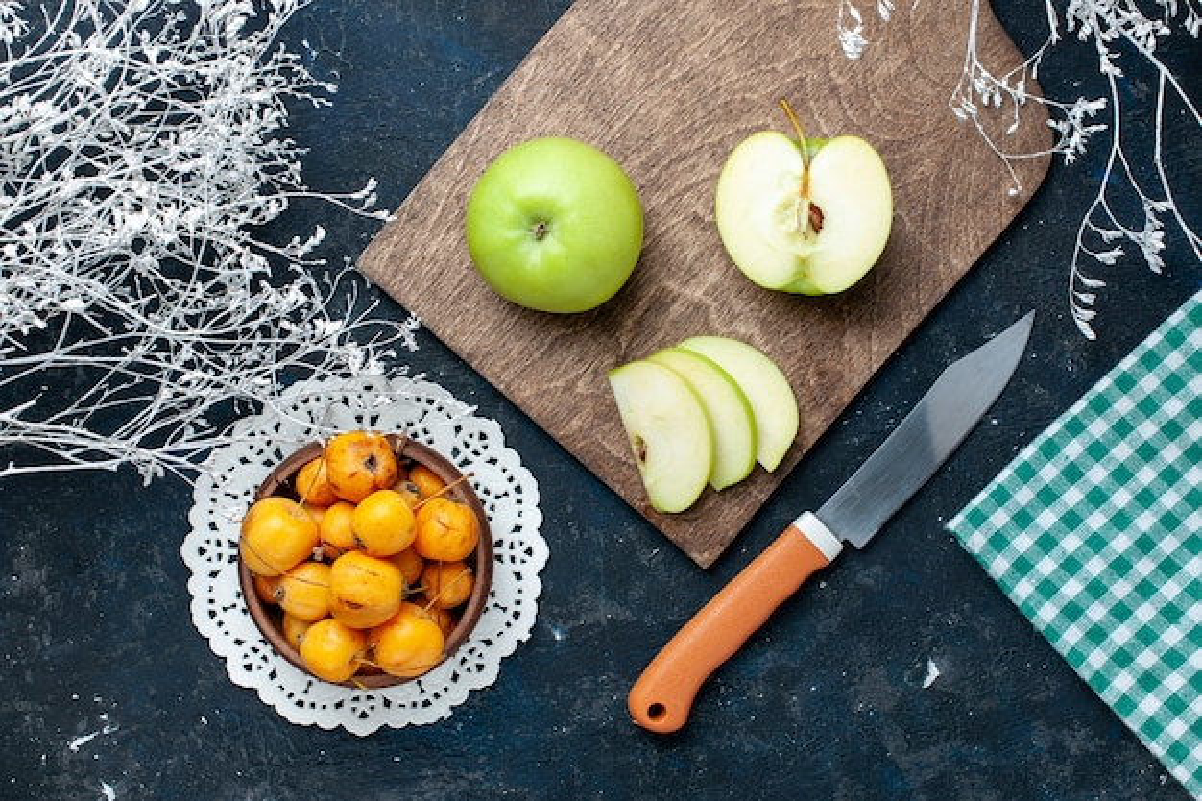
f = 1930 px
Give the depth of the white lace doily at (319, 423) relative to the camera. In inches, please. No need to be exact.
33 inches
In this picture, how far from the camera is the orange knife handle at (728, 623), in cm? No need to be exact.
83 centimeters
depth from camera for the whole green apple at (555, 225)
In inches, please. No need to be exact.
31 inches
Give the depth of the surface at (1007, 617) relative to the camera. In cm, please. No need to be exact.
86 centimeters
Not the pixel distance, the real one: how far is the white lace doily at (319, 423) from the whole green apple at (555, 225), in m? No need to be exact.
0.14 meters
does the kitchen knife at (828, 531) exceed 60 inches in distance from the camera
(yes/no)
No
